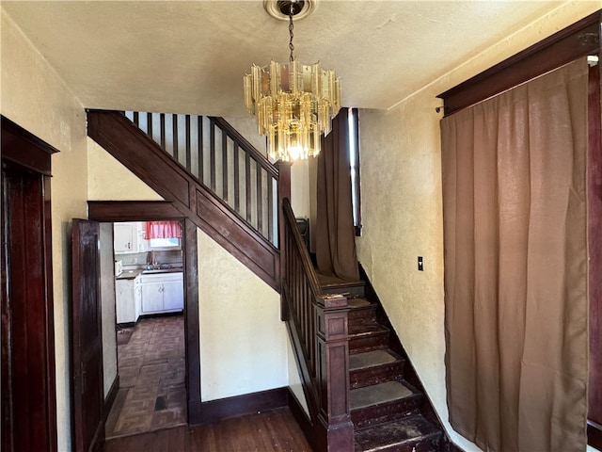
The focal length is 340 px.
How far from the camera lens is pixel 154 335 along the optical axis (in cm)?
568

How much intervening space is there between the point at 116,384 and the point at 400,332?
3090 millimetres

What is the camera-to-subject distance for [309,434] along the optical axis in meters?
2.70

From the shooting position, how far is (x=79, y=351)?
87.4 inches

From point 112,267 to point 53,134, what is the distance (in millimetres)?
2192

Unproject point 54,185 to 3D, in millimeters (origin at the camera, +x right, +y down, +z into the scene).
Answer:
(-1525, -247, 2088)

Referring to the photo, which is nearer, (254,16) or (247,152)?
(254,16)

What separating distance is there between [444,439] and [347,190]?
2.33m

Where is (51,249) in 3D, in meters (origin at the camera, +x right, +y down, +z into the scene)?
(-1.46, 0.13, 1.97)

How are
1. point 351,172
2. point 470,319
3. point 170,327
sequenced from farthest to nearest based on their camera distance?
1. point 170,327
2. point 351,172
3. point 470,319

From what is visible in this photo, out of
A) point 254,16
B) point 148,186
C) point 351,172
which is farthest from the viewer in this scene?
point 351,172

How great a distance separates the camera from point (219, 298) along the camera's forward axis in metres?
3.19

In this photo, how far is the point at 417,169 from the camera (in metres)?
2.61

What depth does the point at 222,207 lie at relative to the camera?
3.13 metres

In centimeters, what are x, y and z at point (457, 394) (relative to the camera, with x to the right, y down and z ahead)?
(101, 108, 218)

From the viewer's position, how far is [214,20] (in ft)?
5.12

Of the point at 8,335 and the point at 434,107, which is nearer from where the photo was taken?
the point at 8,335

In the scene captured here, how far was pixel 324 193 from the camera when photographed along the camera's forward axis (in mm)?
4016

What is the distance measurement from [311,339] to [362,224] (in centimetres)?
142

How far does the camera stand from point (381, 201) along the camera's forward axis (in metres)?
3.14

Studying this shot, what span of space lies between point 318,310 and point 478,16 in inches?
74.8

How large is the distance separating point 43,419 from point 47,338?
16.7 inches

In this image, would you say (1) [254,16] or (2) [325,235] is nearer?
(1) [254,16]
